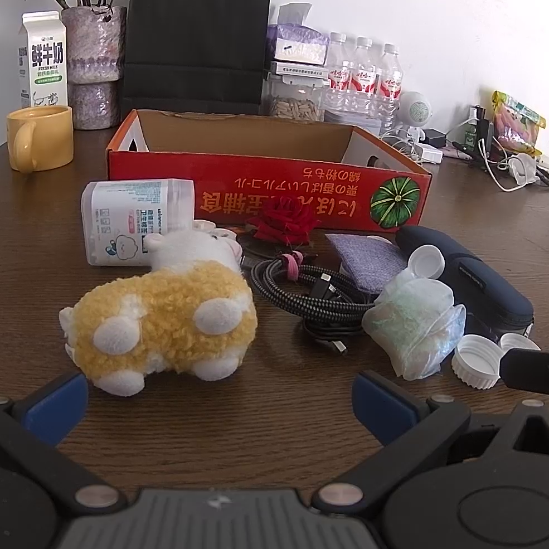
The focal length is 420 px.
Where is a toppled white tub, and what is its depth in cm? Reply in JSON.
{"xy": [134, 221], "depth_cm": 29.6}
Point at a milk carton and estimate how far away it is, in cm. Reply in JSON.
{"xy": [43, 59], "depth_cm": 59.9}
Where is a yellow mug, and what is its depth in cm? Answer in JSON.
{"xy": [39, 137], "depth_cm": 48.9}
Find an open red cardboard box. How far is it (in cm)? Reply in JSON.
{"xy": [268, 179], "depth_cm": 37.5}
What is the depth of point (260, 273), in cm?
29.5
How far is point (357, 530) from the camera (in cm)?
4.9
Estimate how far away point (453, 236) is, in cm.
43.6
